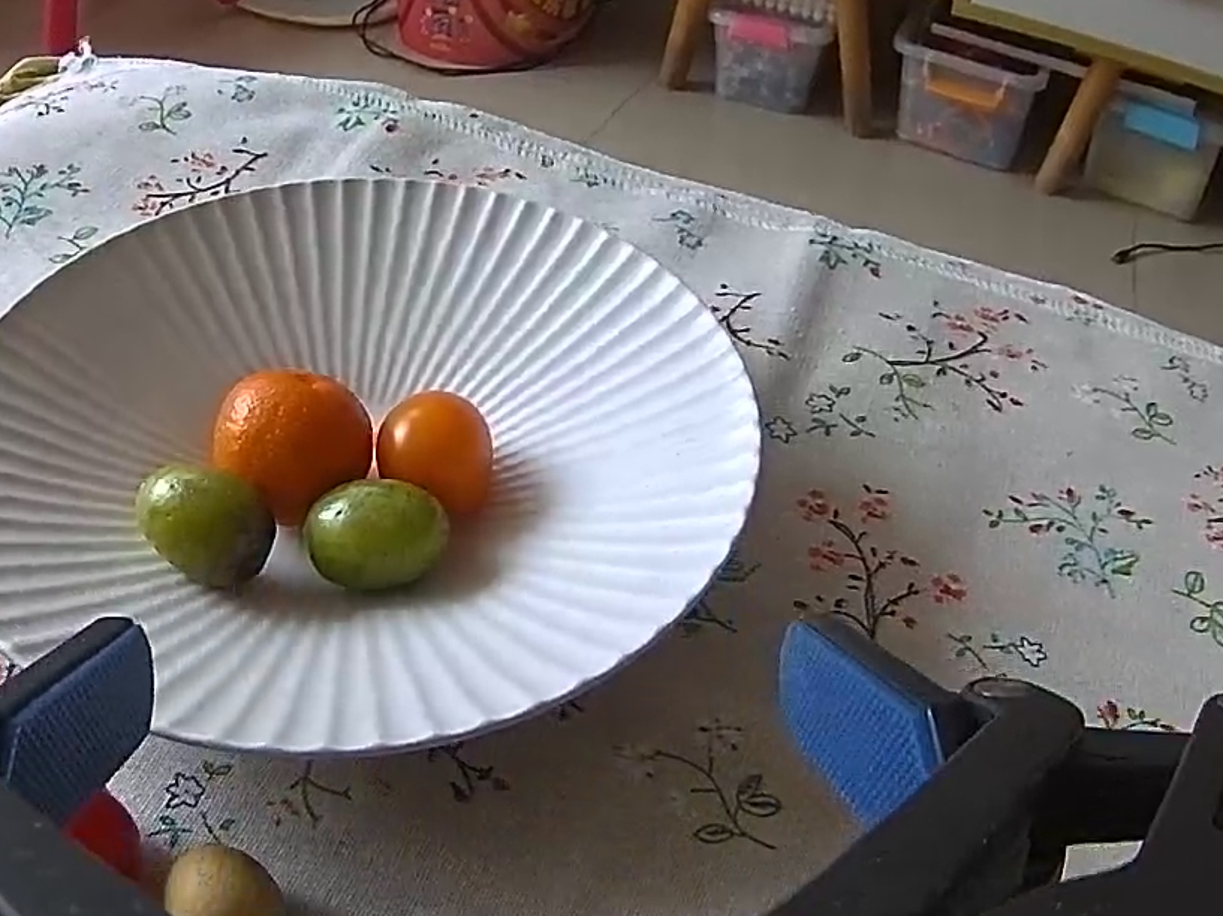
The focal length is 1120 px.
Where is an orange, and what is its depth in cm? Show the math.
Location: (295, 437)
Edges: (233, 386), (343, 481)
Span in the image = sqrt((343 - 233)**2 + (481 - 386)**2) = 145 px
Actual span ~ 3.7 cm
Depth = focal length * actual span / span in the image = 1120 * 3.7 / 145 = 28.6 cm
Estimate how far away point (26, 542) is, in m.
0.25
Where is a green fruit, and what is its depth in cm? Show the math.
Location: (370, 532)
Edges: (301, 535), (448, 535)
Span in the image = 448 - 301 = 147 px
Actual span ~ 3.4 cm
Depth = focal length * actual span / span in the image = 1120 * 3.4 / 147 = 25.9 cm
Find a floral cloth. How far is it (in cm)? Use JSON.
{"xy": [1044, 485], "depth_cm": 30.5}
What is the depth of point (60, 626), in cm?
22.5
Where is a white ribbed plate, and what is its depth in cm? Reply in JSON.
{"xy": [611, 389], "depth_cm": 29.9}
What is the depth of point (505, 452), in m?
0.30
